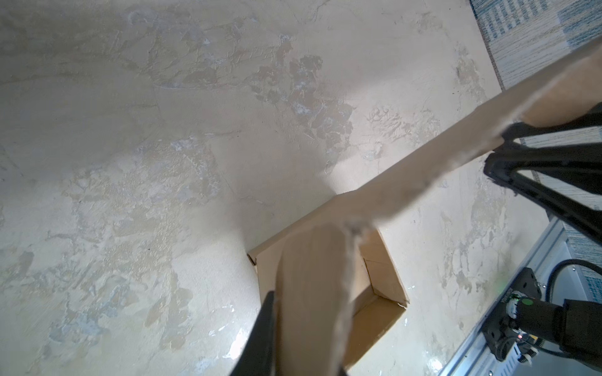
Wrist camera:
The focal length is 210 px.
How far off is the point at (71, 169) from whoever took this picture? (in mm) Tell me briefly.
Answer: The point at (71, 169) is at a depth of 209 mm.
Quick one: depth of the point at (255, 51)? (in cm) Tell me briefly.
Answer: Seen from the camera, the point at (255, 51) lies at a depth of 29.2 cm.
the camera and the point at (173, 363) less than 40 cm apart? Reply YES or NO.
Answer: YES
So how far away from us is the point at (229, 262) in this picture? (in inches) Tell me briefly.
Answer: The camera sees the point at (229, 262) at a depth of 9.9 in.
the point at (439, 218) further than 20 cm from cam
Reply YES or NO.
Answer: YES
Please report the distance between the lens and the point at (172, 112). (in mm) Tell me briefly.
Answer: Relative to the camera, the point at (172, 112) sits at a depth of 247 mm.
